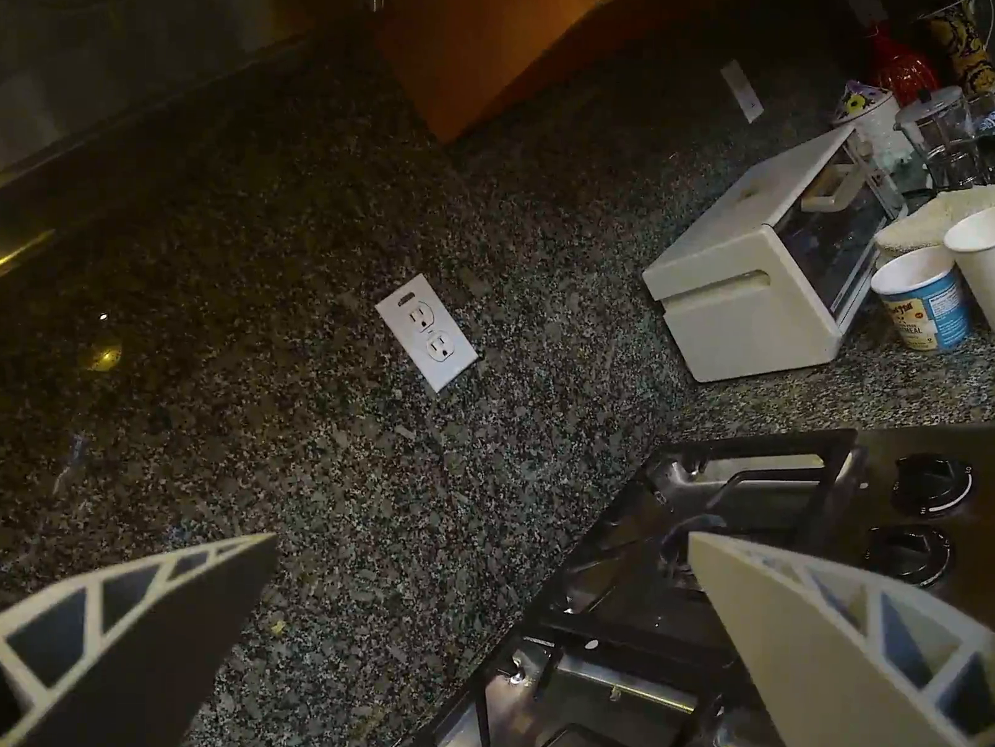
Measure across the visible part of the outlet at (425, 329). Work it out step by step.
Real size ≈ 11.2 cm
Endpoints: (397, 289), (457, 375)
Size in pixels = √((457 − 397)² + (375 − 289)²) = 105 px
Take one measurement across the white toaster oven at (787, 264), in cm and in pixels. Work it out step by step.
Real size ≈ 33.8 cm
Endpoints: (667, 322), (889, 216)
Size in pixels = √((889 − 667)² + (322 − 216)²) = 246 px
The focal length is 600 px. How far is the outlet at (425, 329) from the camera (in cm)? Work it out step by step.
Depth = focal length × real size ÷ size in pixels = 600 × 11.2 ÷ 105 = 64.0 cm
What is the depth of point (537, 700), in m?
0.50
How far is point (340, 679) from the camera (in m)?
0.55
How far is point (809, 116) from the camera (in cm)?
115.8
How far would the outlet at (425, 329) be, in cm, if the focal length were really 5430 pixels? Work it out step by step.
Depth = focal length × real size ÷ size in pixels = 5430 × 11.2 ÷ 105 = 579.2 cm
